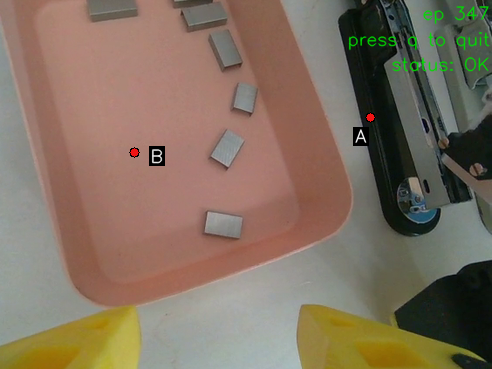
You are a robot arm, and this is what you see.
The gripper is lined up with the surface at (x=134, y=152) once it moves 4.5 cm left and 1.2 cm up.
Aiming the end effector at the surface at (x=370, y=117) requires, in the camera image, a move up.
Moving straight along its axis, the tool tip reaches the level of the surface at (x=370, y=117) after 14.6 cm.
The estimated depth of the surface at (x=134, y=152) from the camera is 18.7 cm.
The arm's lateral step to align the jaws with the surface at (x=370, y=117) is 9.6 cm right.
